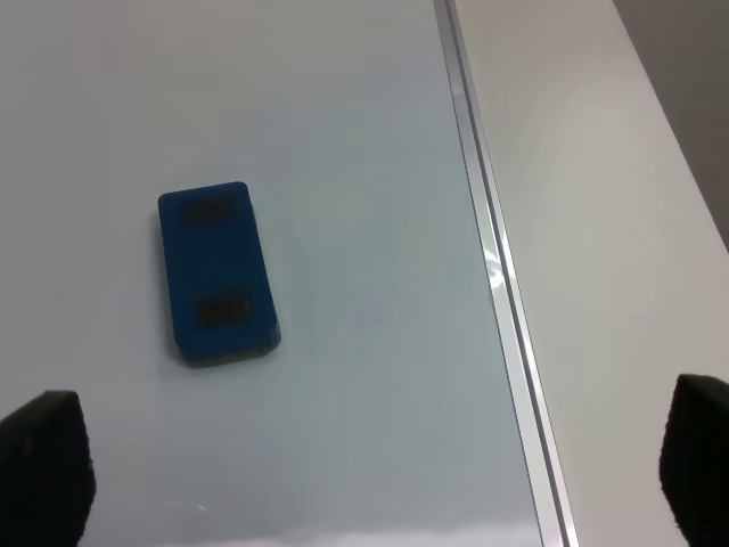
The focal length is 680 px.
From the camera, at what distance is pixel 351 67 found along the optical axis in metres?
0.552

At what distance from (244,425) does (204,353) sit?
0.045 meters

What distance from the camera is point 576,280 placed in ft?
1.418

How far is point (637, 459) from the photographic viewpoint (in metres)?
0.363

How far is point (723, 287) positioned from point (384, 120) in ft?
0.842

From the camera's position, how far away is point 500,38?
58.2 cm

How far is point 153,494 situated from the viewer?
13.76 inches

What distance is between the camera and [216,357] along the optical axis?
15.19 inches

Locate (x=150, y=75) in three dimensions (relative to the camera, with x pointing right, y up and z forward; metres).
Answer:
(-0.165, 0.158, 0.542)

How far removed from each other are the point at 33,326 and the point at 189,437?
0.123m

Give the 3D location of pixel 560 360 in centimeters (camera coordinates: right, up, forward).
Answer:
(11.5, -4.8, 39.8)

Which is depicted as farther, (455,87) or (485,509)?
(455,87)

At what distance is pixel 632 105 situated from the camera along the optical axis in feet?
1.743

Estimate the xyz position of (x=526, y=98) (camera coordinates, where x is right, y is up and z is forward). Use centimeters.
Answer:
(12.8, 13.9, 53.6)

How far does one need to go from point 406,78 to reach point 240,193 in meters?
0.189

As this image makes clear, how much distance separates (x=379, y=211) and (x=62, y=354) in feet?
0.705

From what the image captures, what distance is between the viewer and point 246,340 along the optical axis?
15.01 inches

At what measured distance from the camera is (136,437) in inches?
14.47

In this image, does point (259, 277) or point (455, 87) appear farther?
point (455, 87)

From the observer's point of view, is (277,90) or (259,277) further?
(277,90)

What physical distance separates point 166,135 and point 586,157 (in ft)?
0.997
